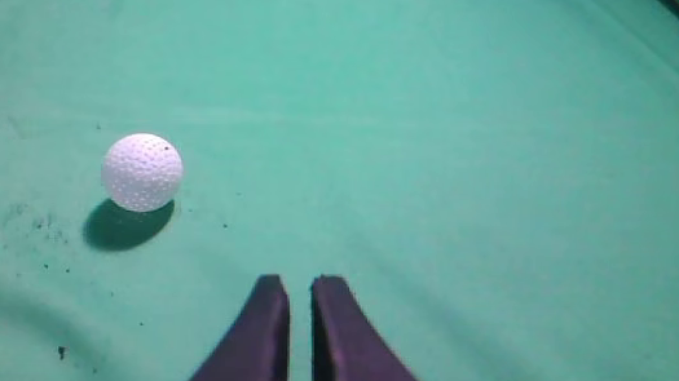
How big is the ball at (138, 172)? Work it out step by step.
Actual span ≈ 3.9 cm
Endpoints: (102, 172), (183, 172)
Apparent span = 183 - 102 = 81 px
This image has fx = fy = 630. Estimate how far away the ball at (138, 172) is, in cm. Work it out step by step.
Depth = focal length * actual span / apparent span = 630 * 3.9 / 81 = 30.3 cm
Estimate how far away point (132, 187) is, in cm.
31.2
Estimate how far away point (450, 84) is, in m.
0.42
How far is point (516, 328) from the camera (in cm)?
27.2
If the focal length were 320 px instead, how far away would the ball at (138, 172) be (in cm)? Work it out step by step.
Depth = focal length * actual span / apparent span = 320 * 3.9 / 81 = 15.4 cm
